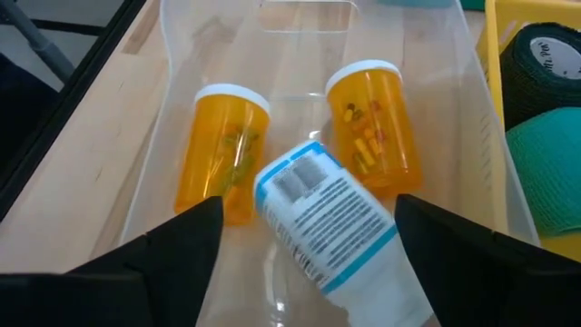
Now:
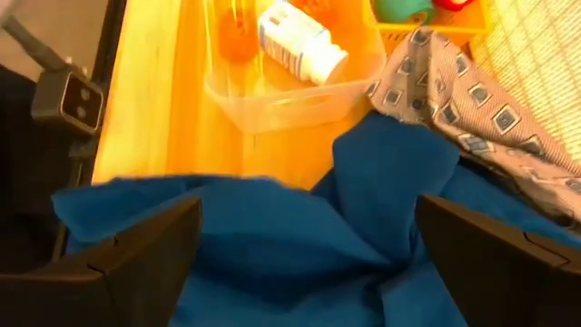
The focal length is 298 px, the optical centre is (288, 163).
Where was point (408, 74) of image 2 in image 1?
out of view
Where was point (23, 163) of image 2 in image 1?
out of view
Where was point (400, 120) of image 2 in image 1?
out of view
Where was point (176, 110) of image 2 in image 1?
hidden
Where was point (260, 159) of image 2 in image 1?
out of view
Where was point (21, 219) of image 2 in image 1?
out of view
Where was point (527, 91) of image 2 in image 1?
out of view
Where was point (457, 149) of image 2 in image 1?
out of view
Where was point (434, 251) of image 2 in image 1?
on the gripper
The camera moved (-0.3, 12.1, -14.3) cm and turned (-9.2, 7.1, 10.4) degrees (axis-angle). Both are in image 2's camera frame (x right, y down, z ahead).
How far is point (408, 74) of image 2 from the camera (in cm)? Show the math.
Match in image 1: out of view, so can't triangulate
Estimated depth ≈ 25.9 cm
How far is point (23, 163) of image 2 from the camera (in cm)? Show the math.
Match in image 1: out of view, so can't triangulate
Estimated depth ≈ 27.7 cm
